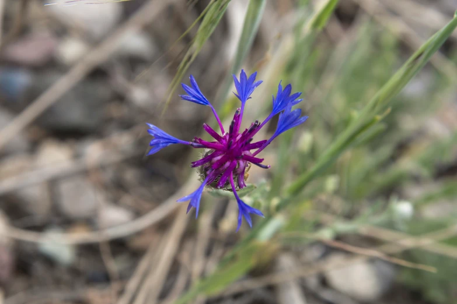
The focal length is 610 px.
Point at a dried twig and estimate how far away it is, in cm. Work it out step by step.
Location: (377, 255)
Edge pixels: (319, 240), (436, 271)
Size in the image = √((436 - 319)² + (271 - 240)²) = 121 px
Actual size ≈ 3.6 cm
Depth = focal length × actual size / size in the image = 610 × 3.6 / 121 = 18.1 cm
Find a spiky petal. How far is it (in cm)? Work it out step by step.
Location: (243, 208)
Edge pixels: (230, 175), (251, 227)
Size in the image = √((251 - 230)² + (227 - 175)²) = 56 px
Actual size ≈ 1.3 cm
Depth = focal length × actual size / size in the image = 610 × 1.3 / 56 = 14.2 cm
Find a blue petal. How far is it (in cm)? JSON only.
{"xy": [161, 140], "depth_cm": 14.1}
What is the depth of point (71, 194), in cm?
25.8
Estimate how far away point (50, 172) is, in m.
0.258
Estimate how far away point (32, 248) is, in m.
0.238
